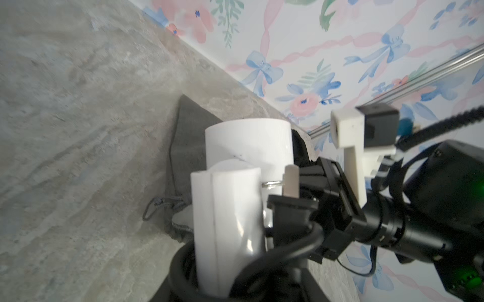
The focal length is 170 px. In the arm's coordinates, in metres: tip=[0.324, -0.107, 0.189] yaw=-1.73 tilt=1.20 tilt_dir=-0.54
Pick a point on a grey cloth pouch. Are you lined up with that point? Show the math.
Grey cloth pouch: pixel (197, 115)
Going straight down, the gripper lands at: (238, 249)
Gap right in the picture: about 0.041 m (measured in the arm's xy plane; from this camera angle, the point appears left of the landing spot)
Gap up in the picture: about 0.249 m
Picture right, in the arm's axes = (cos(yaw), sin(yaw)) = (cos(-1.73), sin(-1.73)) = (-0.159, -0.987)
Picture up, in the arm's axes = (-sin(yaw), cos(yaw)) = (0.987, -0.159)
Move = gap right * picture right + gap up * picture up = 0.041 * (-0.159, -0.987) + 0.249 * (0.987, -0.159) = (0.239, -0.080) m
New position = tip + move = (0.324, -0.107) + (0.239, -0.080) = (0.563, -0.187) m
Distance to move = sqrt(0.239^2 + (-0.080)^2) = 0.252 m
Lined up (within 0.02 m)? 0.252 >= 0.02, so no
